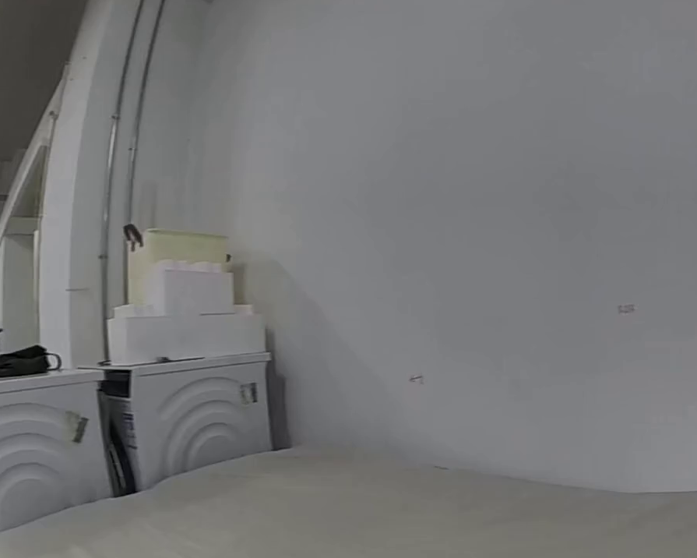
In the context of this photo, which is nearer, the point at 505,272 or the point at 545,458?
the point at 545,458

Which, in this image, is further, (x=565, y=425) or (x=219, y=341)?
(x=219, y=341)

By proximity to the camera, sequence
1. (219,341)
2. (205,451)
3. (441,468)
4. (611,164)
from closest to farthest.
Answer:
1. (611,164)
2. (441,468)
3. (205,451)
4. (219,341)

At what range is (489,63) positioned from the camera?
4.246ft

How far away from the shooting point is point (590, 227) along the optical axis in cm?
105.5

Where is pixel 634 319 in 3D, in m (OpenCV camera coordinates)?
(0.713, 0.074, 0.954)

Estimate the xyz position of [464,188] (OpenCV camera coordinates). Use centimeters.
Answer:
(34.3, -28.3, 131.4)

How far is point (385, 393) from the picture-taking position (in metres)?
1.437

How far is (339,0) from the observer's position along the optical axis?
1785 mm

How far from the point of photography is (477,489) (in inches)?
37.91

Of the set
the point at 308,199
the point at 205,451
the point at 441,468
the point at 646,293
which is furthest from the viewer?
the point at 308,199

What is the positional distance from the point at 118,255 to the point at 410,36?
1664 mm

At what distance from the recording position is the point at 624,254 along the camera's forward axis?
3.245ft

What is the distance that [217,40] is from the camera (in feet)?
8.130

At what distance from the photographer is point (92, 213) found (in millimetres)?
2024

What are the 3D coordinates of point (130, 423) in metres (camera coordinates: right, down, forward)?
(-0.681, 0.404, 1.211)

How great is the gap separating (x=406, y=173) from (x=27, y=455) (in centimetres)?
141.3

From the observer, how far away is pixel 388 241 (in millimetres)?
1479

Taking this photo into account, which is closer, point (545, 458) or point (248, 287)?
point (545, 458)

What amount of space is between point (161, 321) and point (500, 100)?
4.154 feet

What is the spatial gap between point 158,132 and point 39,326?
1.357 m

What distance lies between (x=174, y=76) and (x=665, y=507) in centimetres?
299.7

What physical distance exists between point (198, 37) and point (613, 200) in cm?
264.8
